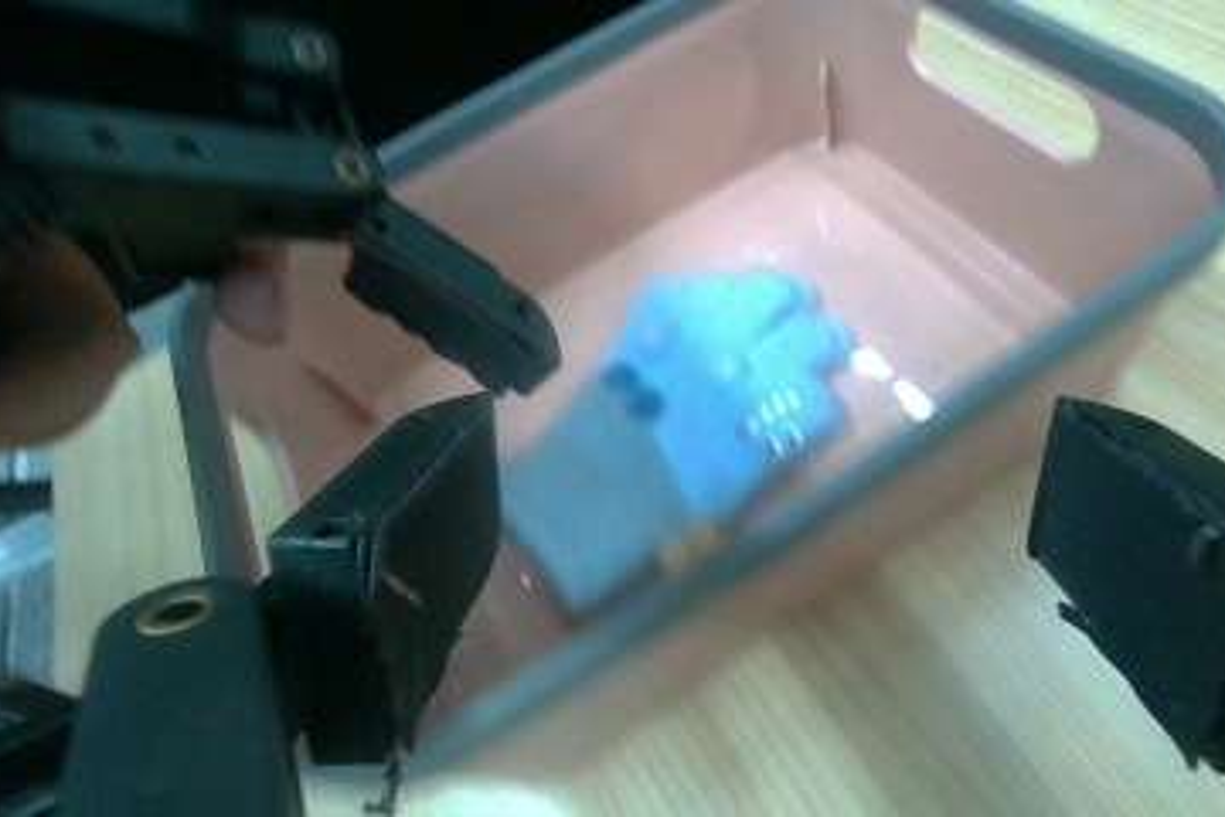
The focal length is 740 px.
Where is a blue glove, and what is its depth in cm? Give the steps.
Position in the image: (695, 423)
Endpoints: (527, 550), (816, 290)
Apparent span = √((816 − 527)² + (550 − 290)²) = 389 px
Actual span ≈ 13.4 cm
Depth = focal length × actual span ÷ apparent span = 740 × 13.4 ÷ 389 = 25.5 cm
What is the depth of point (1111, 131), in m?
0.208
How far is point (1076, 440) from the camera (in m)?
0.087
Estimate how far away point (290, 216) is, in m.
0.119
